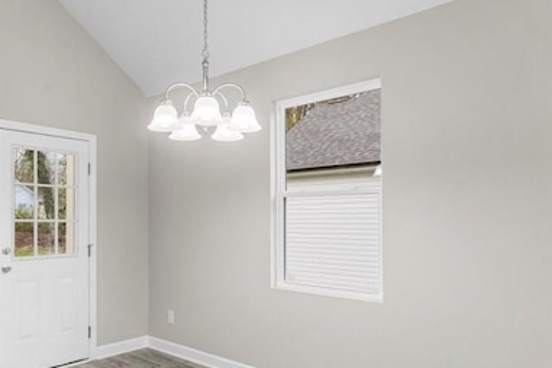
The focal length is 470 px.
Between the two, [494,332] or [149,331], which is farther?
[149,331]

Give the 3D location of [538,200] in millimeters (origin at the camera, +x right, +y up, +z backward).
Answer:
(1362, -98, -2713)

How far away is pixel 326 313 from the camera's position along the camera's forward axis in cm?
347

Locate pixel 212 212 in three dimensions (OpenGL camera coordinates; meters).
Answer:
(-0.59, -0.26, -4.21)

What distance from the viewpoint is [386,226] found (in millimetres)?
3252

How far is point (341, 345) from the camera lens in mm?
3372

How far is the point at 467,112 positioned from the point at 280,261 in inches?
67.5

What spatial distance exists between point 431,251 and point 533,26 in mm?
1335

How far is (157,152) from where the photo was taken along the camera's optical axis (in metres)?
4.74

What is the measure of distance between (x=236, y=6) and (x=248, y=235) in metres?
1.78

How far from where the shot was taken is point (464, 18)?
301cm

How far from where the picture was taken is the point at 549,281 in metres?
2.65

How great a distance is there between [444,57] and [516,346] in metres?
1.71

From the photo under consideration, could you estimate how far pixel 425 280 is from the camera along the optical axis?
3.05m

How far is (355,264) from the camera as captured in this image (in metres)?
3.46

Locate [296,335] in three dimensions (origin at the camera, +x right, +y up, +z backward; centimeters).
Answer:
(15, -117, -361)

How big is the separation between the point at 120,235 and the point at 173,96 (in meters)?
1.47

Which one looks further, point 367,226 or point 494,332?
point 367,226

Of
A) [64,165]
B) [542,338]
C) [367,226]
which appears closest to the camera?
[542,338]

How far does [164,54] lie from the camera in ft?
14.0

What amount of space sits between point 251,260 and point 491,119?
2.00 m

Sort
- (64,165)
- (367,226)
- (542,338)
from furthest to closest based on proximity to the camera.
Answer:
(64,165) → (367,226) → (542,338)

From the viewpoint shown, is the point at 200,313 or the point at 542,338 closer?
the point at 542,338
